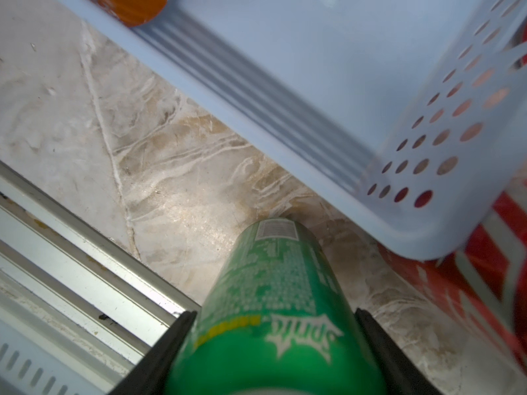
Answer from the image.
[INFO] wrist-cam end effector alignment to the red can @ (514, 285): right by 7 cm and up by 4 cm
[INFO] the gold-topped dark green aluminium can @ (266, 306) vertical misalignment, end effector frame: up by 3 cm
